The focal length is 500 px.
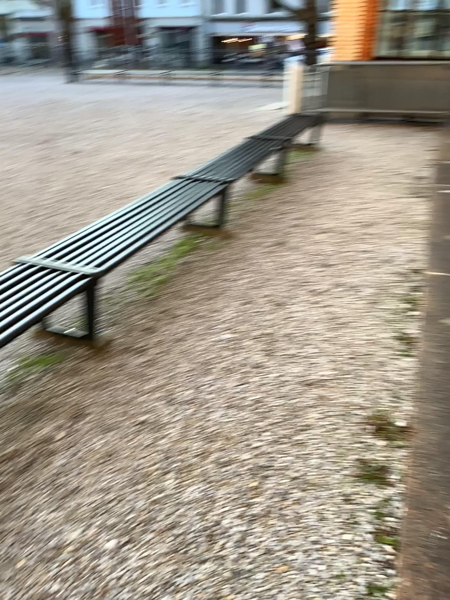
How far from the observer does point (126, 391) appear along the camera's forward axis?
2.47 metres

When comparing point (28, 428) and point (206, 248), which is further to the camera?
point (206, 248)

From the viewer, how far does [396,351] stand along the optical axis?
2.78 metres

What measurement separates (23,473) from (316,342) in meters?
1.65

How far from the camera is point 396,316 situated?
3131 millimetres

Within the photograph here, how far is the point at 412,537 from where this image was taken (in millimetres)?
1751

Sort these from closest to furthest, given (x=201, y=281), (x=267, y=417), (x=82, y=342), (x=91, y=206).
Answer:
(x=267, y=417)
(x=82, y=342)
(x=201, y=281)
(x=91, y=206)

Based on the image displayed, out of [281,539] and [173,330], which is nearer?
[281,539]

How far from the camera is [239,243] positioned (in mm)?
4238

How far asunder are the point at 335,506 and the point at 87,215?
12.1 ft

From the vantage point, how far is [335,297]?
335 cm

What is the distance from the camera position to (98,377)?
258cm

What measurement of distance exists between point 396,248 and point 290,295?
4.16 ft

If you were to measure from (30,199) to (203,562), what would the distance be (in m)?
4.22

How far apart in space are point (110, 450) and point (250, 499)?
2.10 feet

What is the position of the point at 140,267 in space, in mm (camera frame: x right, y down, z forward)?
(-648, -204, 3857)

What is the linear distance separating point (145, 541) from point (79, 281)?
1.35 m

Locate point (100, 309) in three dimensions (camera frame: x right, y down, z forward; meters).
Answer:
(-0.79, 0.10, 3.19)

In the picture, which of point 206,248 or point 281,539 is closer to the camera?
point 281,539

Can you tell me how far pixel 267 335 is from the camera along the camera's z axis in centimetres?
293

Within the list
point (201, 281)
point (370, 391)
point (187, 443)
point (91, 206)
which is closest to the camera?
point (187, 443)

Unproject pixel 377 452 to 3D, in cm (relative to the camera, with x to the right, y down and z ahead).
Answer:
(65, 67, 211)

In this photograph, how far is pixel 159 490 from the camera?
6.31 feet
